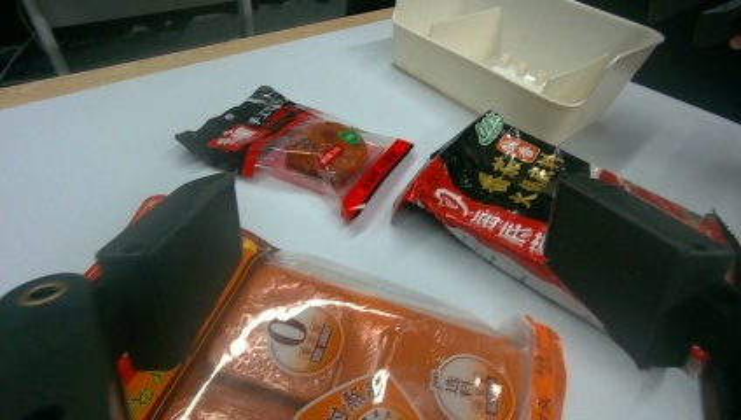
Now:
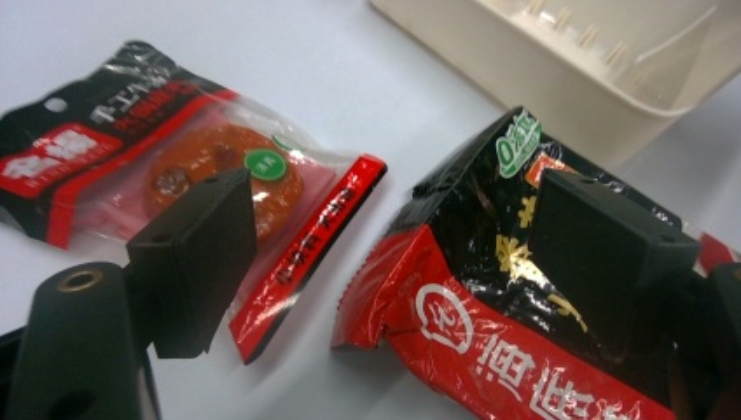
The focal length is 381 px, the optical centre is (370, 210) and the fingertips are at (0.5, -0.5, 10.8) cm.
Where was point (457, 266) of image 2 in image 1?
[457, 184]
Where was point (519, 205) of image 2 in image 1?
[493, 160]
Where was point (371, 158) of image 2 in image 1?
[404, 140]
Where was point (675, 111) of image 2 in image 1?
[577, 103]
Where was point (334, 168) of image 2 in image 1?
[383, 146]
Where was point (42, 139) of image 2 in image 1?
[228, 131]
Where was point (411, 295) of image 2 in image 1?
[433, 192]
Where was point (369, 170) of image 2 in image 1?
[404, 144]
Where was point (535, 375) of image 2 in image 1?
[502, 224]
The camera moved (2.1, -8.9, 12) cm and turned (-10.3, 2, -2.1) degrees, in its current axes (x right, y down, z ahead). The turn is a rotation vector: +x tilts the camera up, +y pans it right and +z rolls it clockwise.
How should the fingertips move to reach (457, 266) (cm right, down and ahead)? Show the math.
Match in image 1: (457, 184)
Lens distortion: small
With the camera's turn undone = (457, 184) rotated by (10.3, -2, 2.1) degrees = (448, 117)
Shift in y = 117 - 266 = -149 px
Pixels from centre = 117 - 210 = -93 px
Depth = (focal length * move down - pixels from centre * move ahead) / shift = (381 * (-8.9) - (-93) * 12) / (-149) = (-3390.9 - (-1116)) / (-149) = -2274.9 / (-149) = 15.3 cm
Right of the camera = (x - centre x) * depth / focal length = (457 - 370) * 15.3 / 381 = 3.5 cm
Down from the camera = (y - centre y) * depth / focal length = (266 - 210) * 15.3 / 381 = 2.2 cm
From the fingertips = (right, down, depth) - fingertips = (3.5, 2.2, 15.3) - (0.5, -0.5, 10.8) = (3.0, 2.7, 4.5) cm
Would closing now pinch that exact spot? no
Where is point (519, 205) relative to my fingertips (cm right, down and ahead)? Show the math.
Match in image 1: (493, 160)
Lens distortion: small
With the camera's turn undone = (493, 160) rotated by (10.3, -2, 2.1) degrees = (486, 93)
Shift in y = 93 - 205 = -112 px
Pixels from centre = 93 - 210 = -117 px
Depth = (focal length * move down - pixels from centre * move ahead) / shift = (381 * (-8.9) - (-117) * 12) / (-112) = (-3390.9 - (-1404)) / (-112) = -1986.9 / (-112) = 17.7 cm
Right of the camera = (x - centre x) * depth / focal length = (519 - 370) * 17.7 / 381 = 6.9 cm
Down from the camera = (y - centre y) * depth / focal length = (205 - 210) * 17.7 / 381 = -0.2 cm
From the fingertips = (right, down, depth) - fingertips = (6.9, -0.2, 17.7) - (0.5, -0.5, 10.8) = (6.4, 0.3, 6.9) cm
Would closing now pinch that exact spot? no
